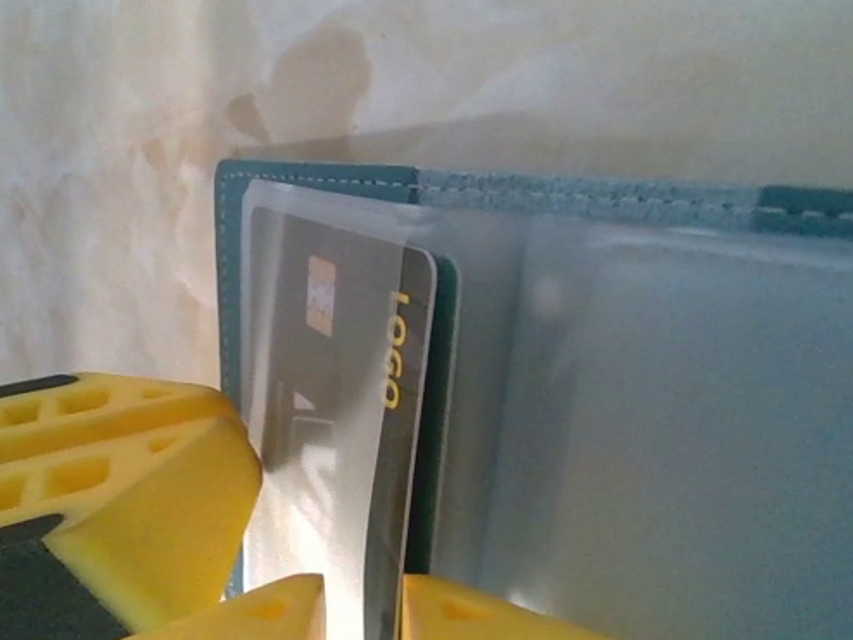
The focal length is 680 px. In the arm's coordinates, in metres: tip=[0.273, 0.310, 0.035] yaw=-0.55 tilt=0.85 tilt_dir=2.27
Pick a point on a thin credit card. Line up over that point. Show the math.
Thin credit card: pixel (342, 337)
Going straight down, the gripper lands at: (451, 560)
Offset right in the image ≈ -0.013 m
Offset up in the image ≈ 0.036 m
Image right, in the arm's axes = (cos(yaw), sin(yaw)) = (cos(-0.55), sin(-0.55)) = (0.853, -0.523)
Image up, in the arm's axes = (-sin(yaw), cos(yaw)) = (0.523, 0.853)
Move = offset right × image right + offset up × image up = -0.013 × (0.853, -0.523) + 0.036 × (0.523, 0.853) = (0.008, 0.038) m
Goal = tip + move = (0.273, 0.310) + (0.008, 0.038) = (0.281, 0.348) m
Distance to move = √(0.008² + 0.038²) = 0.039 m
Lined up before moving (within 0.02 m)? 0.039 ≥ 0.02, so no
